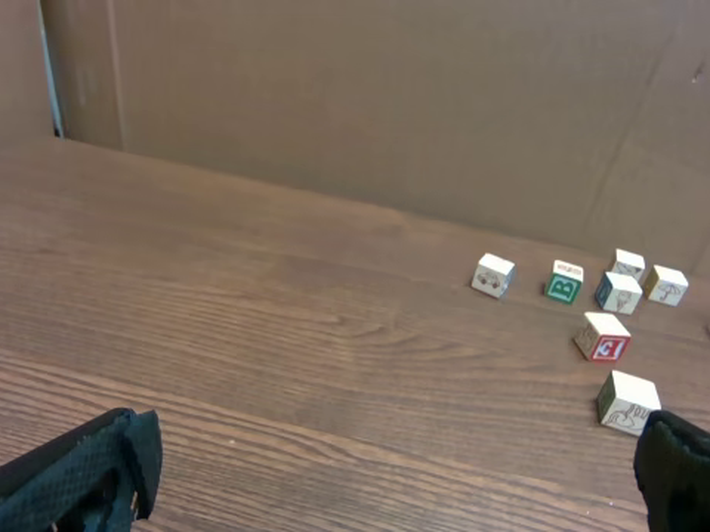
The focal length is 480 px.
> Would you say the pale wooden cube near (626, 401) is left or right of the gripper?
right
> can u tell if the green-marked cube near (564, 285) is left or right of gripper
right
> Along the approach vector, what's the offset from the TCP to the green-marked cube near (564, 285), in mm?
351
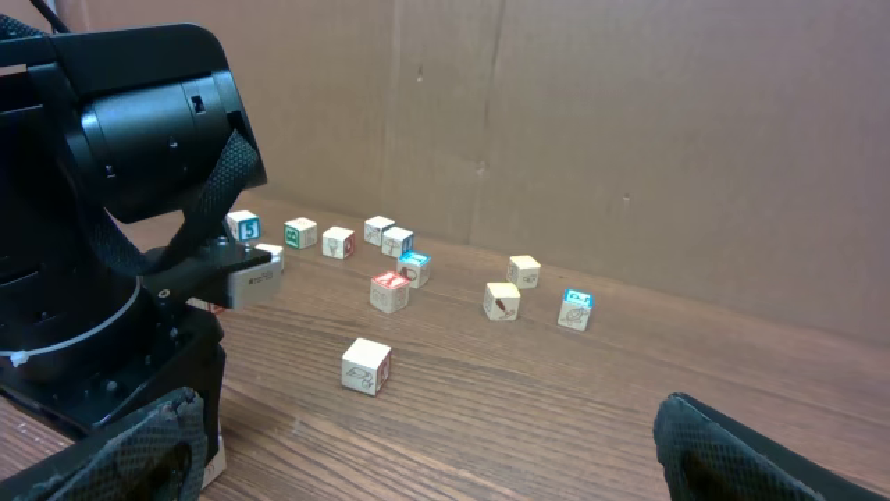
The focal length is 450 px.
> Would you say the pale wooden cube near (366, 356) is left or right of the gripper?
left
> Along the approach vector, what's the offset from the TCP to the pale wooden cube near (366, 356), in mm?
218
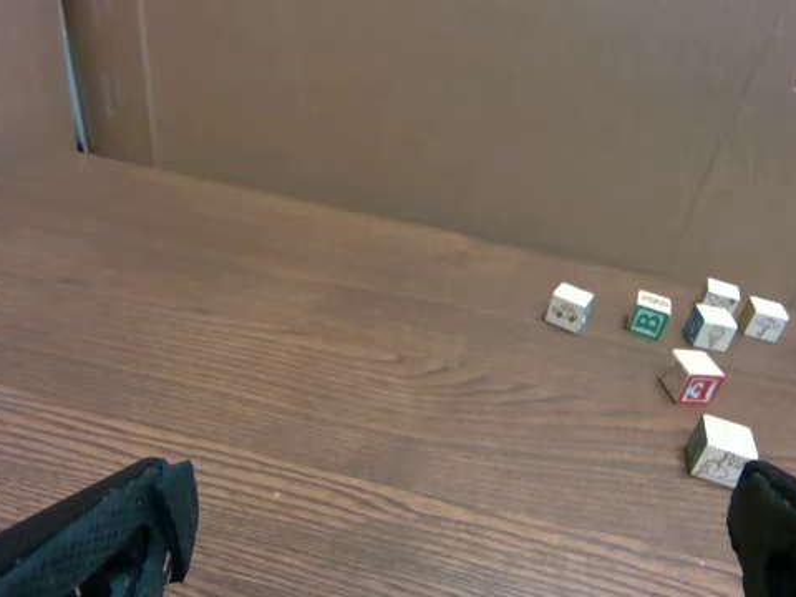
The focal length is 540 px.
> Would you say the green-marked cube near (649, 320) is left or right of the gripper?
right
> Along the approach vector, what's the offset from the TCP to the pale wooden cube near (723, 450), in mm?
181
